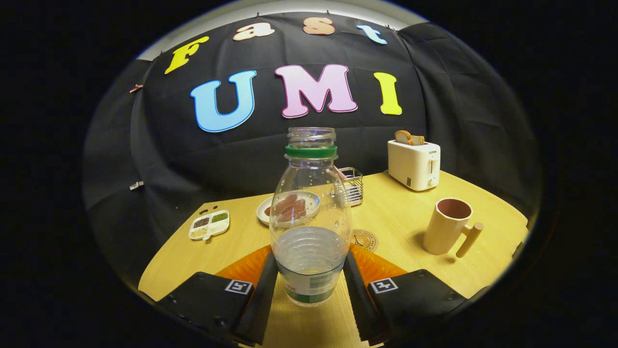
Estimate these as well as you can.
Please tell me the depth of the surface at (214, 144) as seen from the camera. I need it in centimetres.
54.3
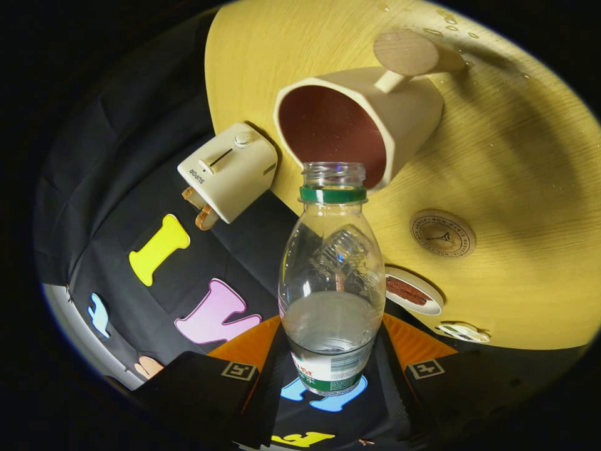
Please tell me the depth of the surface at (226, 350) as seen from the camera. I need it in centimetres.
8.8
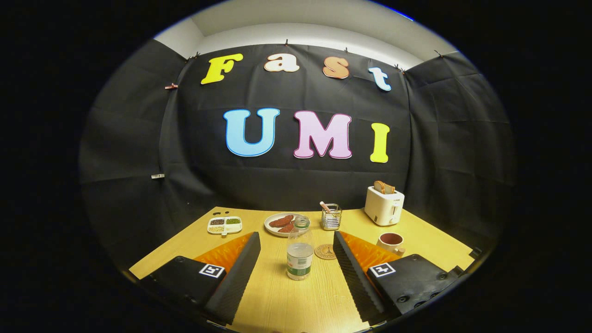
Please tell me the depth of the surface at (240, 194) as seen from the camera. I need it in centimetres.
77.7
